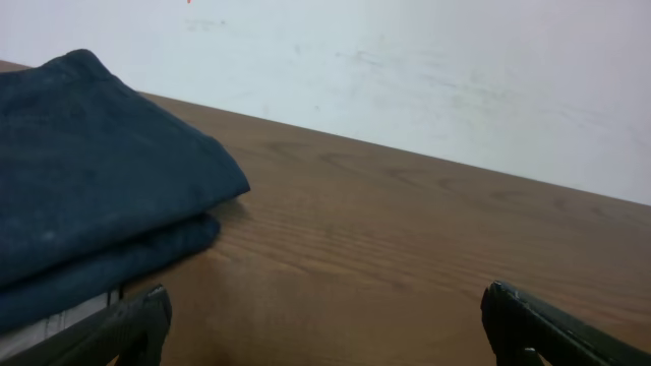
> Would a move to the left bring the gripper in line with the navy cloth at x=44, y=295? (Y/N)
Y.
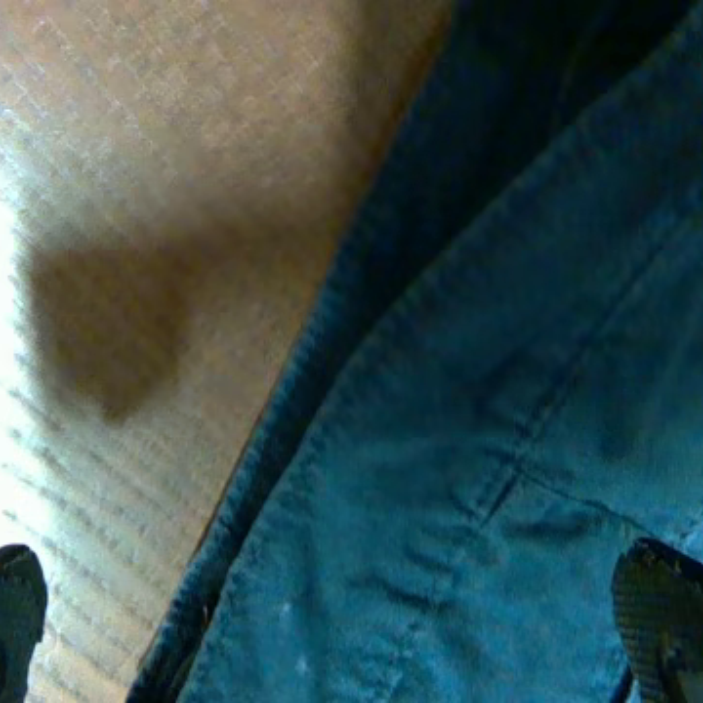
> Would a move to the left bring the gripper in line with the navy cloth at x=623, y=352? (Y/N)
N.
